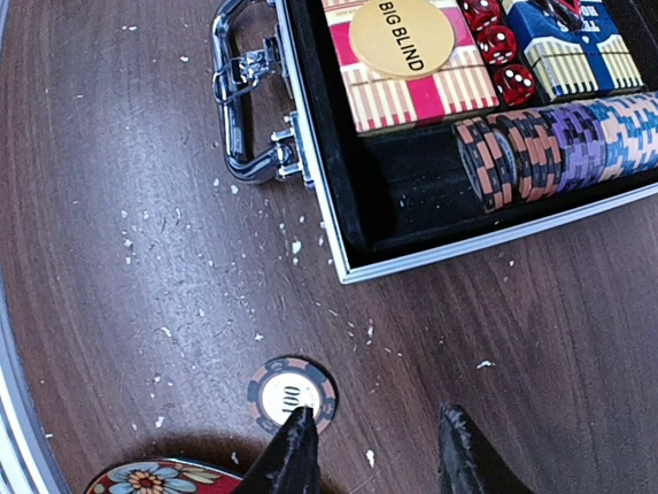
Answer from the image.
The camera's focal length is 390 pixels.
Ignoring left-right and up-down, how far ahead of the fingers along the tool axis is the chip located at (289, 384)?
5.3 cm

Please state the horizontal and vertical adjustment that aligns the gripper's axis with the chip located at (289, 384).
Left: 3.9 cm and down: 4.5 cm

